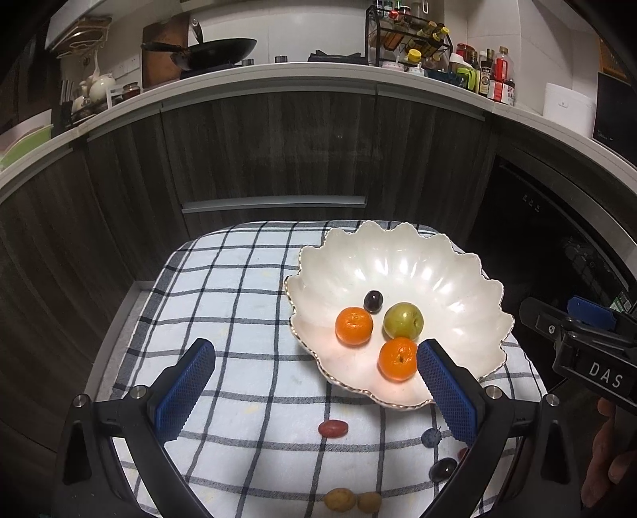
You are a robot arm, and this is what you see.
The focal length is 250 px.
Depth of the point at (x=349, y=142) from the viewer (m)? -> Looks like 0.588 m.
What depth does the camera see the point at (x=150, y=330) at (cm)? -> Somewhere near 28.1 cm.
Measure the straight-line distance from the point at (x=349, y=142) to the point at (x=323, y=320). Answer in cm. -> Somewhere around 50.3 cm.
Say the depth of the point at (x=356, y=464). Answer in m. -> Its depth is about 0.179 m.
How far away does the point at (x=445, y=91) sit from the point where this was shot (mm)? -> It's about 446 mm away.
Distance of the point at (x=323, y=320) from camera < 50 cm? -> Yes.
